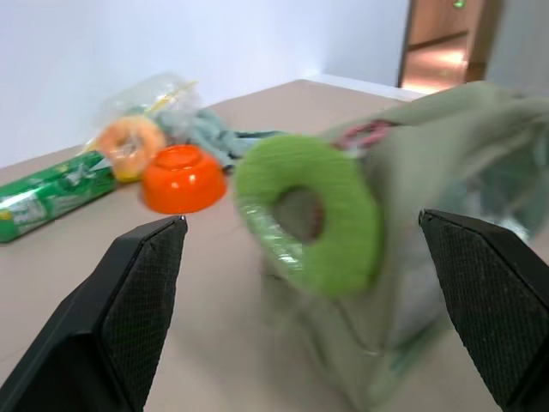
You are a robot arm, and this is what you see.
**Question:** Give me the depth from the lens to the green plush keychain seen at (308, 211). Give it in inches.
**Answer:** 6.2 inches

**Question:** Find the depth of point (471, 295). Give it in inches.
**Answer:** 3.1 inches

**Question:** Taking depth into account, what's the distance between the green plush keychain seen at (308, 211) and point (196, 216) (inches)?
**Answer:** 10.3 inches

